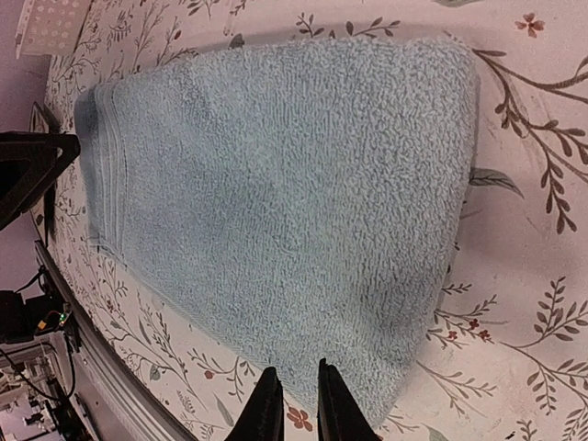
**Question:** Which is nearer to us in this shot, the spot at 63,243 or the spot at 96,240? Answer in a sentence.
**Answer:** In the depth comparison of the spot at 63,243 and the spot at 96,240, the closer one is the spot at 96,240.

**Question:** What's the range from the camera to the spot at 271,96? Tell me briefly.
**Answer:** The spot at 271,96 is at a depth of 11.7 centimeters.

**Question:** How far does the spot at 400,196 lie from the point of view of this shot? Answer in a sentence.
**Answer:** Judging by eye, the spot at 400,196 is 9.8 centimeters from the camera.

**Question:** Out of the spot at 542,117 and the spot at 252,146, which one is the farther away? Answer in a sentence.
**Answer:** Seen from the camera, of the spot at 542,117 and the spot at 252,146 the further one is the spot at 252,146.

